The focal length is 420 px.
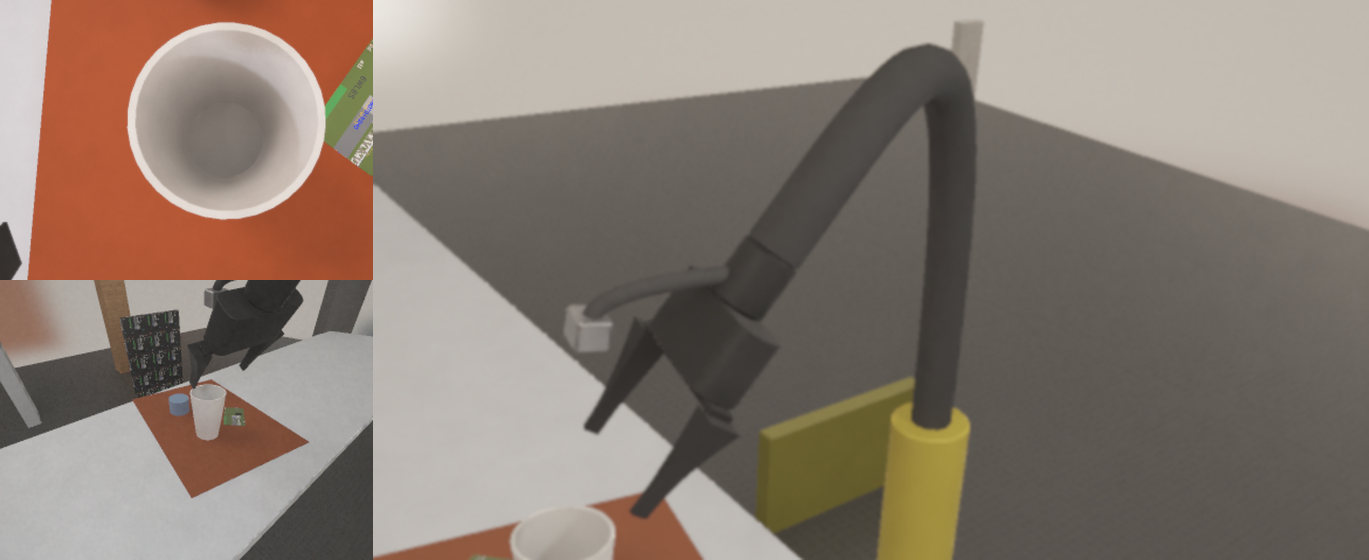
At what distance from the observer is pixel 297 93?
7.08 inches

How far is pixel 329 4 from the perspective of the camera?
276 mm

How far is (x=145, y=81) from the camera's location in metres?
0.169

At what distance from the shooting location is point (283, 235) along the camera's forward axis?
267 mm

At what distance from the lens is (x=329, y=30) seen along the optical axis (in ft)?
0.901

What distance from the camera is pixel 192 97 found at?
239 mm

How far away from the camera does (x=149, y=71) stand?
16.7cm

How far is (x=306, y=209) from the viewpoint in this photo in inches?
10.53
